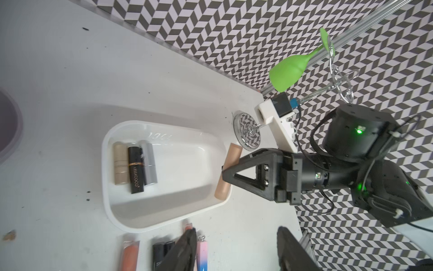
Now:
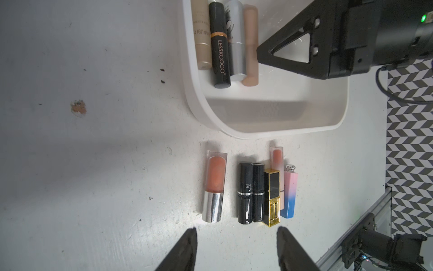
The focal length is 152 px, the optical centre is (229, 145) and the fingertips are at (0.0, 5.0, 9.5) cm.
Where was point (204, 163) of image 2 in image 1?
[119, 253]
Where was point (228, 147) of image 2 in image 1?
[143, 234]
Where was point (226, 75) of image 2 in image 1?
[140, 187]
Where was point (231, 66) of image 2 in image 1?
[144, 180]
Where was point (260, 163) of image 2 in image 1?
[172, 240]
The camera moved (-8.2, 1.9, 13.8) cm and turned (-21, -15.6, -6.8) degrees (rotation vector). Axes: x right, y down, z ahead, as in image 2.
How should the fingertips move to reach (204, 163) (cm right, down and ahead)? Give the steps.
Same point in image 1: (119, 253)
Lens distortion: small, but non-square pixels can throw off triangulation
Depth ≈ 19.0 cm
Right of the camera ≈ -3.2 cm
Down from the camera ≈ 2.1 cm
Offset = (right, down, depth) - fingertips = (-3.2, 2.1, 19.0) - (0.0, 5.0, 9.5) = (-3.2, -2.9, 9.5) cm
Would the fingertips close on that exact spot? no
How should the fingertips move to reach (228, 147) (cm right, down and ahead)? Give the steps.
Same point in image 1: (143, 234)
Lens distortion: small, but non-square pixels can throw off triangulation
Depth ≈ 20.7 cm
Right of the camera = (x - centre x) * depth / focal length = (228 - 229) * 20.7 / 152 = -0.1 cm
Down from the camera = (y - centre y) * depth / focal length = (147 - 145) * 20.7 / 152 = 0.3 cm
Offset = (right, down, depth) - fingertips = (-0.1, 0.3, 20.7) - (0.0, 5.0, 9.5) = (-0.1, -4.7, 11.2) cm
Would the fingertips close on that exact spot? no
